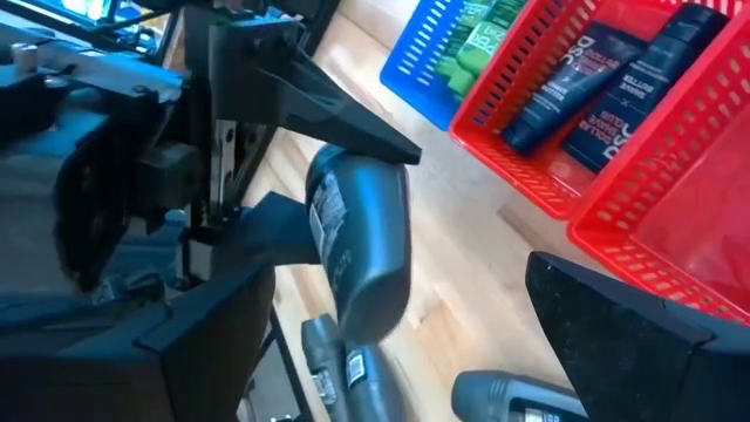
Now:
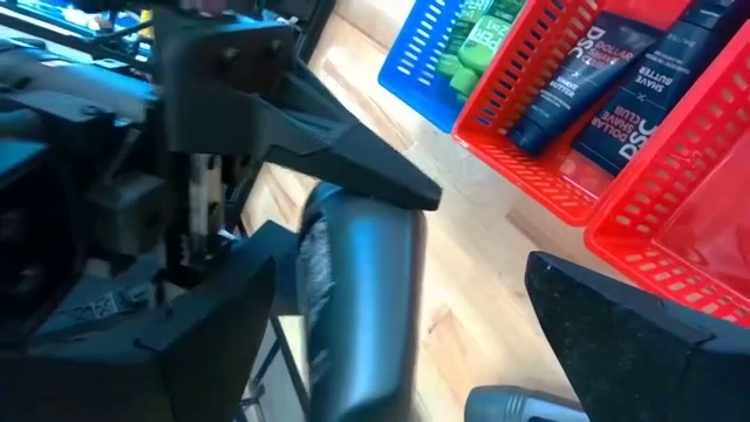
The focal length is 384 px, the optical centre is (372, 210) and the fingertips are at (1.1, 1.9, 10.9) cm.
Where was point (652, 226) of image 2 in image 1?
[630, 223]
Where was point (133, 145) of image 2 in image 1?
[169, 119]
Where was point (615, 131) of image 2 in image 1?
[601, 134]
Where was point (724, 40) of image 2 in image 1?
[697, 53]
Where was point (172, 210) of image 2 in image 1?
[200, 174]
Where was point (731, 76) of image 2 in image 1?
[703, 86]
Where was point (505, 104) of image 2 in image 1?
[500, 106]
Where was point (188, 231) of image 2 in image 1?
[208, 197]
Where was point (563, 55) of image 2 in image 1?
[555, 61]
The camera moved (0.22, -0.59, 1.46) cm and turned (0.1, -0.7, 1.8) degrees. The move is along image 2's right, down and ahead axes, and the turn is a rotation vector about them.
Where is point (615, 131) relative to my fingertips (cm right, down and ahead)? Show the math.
In image 1: (601, 134)
Lens distortion: small, but there's too little parallax to triangulate reliably
Depth by eye ≈ 23.1 cm
Right of the camera ≈ 14.8 cm
Down from the camera ≈ -4.8 cm
Offset = (right, down, depth) - fingertips = (14.8, -4.8, 23.1) - (1.1, 1.9, 10.9) = (13.7, -6.7, 12.2) cm
Is that point where the fingertips would close? no
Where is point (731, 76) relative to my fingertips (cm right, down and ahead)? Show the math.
In image 1: (703, 86)
Lens distortion: small
With the camera's turn undone = (703, 86) rotated by (-0.1, 0.7, -1.8) degrees = (707, 75)
Disparity in x = 707 - 731 = -24 px
Pixels from centre = 707 - 372 = 335 px
Depth = (focal length × move right - pixels from centre × move ahead) / disparity = (384 × 0.22 - 335 × 1.46) / (-24) = (84.48 - 489.1) / (-24) = -404.62 / (-24) = 16.9 cm
Right of the camera ≈ 16.0 cm
Down from the camera ≈ -5.9 cm
Offset = (right, down, depth) - fingertips = (16.0, -5.9, 16.9) - (1.1, 1.9, 10.9) = (14.9, -7.8, 6.0) cm
Is that point where the fingertips would close? no
